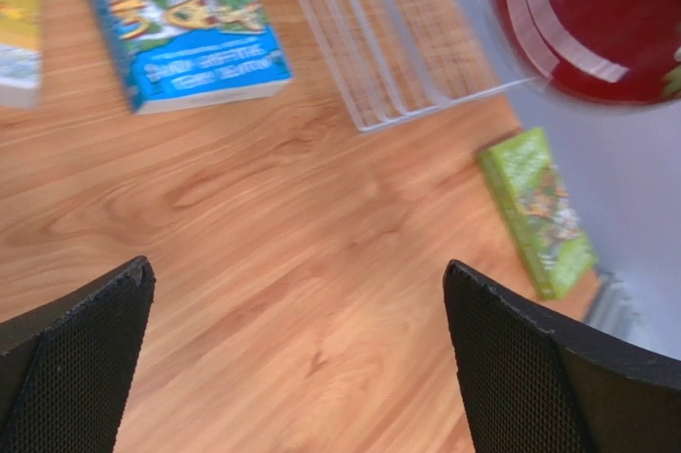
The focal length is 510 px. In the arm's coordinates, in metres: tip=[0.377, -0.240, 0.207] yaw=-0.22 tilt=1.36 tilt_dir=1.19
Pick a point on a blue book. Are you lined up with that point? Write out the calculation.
Blue book: pixel (182, 18)
Spot straight below the gripper: (97, 354)
Gap right in the picture ~ 0.011 m
Gap up in the picture ~ 0.239 m
Picture right, in the arm's axes = (cos(yaw), sin(yaw)) = (cos(-0.22), sin(-0.22)) = (0.976, -0.218)
Picture up, in the arm's axes = (-sin(yaw), cos(yaw)) = (0.218, 0.976)
Move = gap right * picture right + gap up * picture up = 0.011 * (0.976, -0.218) + 0.239 * (0.218, 0.976) = (0.063, 0.231) m
Target = tip + move = (0.377, -0.240) + (0.063, 0.231) = (0.440, -0.009) m
Length of the move = sqrt(0.063**2 + 0.231**2) = 0.239 m
Lined up (within 0.02 m)? 0.239 >= 0.02, so no
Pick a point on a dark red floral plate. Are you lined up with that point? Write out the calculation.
Dark red floral plate: pixel (608, 29)
Spot straight below the gripper: (97, 354)
Gap right in the picture ~ 0.155 m
Gap up in the picture ~ 0.144 m
Picture right, in the arm's axes = (cos(yaw), sin(yaw)) = (cos(-0.22), sin(-0.22)) = (0.976, -0.218)
Picture up, in the arm's axes = (-sin(yaw), cos(yaw)) = (0.218, 0.976)
Move = gap right * picture right + gap up * picture up = 0.155 * (0.976, -0.218) + 0.144 * (0.218, 0.976) = (0.183, 0.107) m
Target = tip + move = (0.377, -0.240) + (0.183, 0.107) = (0.560, -0.133) m
Length of the move = sqrt(0.183**2 + 0.107**2) = 0.212 m
Lined up (within 0.02 m)? 0.212 >= 0.02, so no
